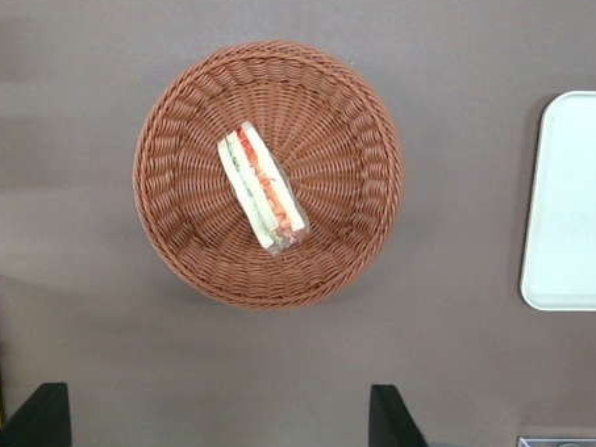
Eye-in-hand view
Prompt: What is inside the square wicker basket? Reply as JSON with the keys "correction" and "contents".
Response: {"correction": "The wicker basket is round, not square.", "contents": "a wrapped sandwich"}

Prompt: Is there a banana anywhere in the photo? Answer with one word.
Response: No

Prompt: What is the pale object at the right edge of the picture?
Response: A white rectangular tray

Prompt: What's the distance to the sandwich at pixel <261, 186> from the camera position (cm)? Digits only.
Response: 51.7

